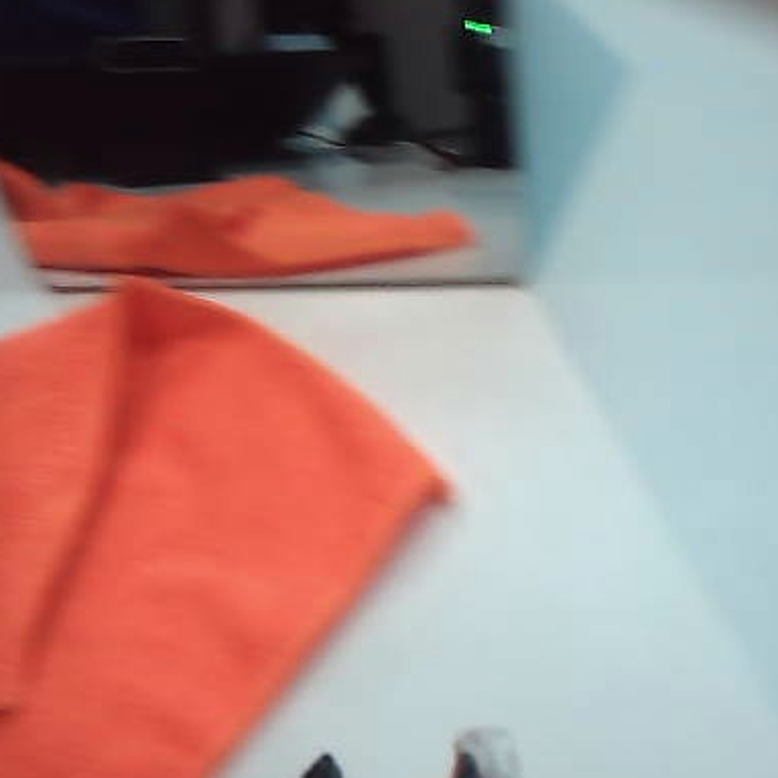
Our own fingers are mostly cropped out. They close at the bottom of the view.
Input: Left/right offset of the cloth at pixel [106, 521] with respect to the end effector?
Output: 12.5 cm left
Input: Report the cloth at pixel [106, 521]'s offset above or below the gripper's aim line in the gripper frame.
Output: 11.6 cm down
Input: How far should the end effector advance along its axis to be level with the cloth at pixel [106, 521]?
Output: 18.6 cm
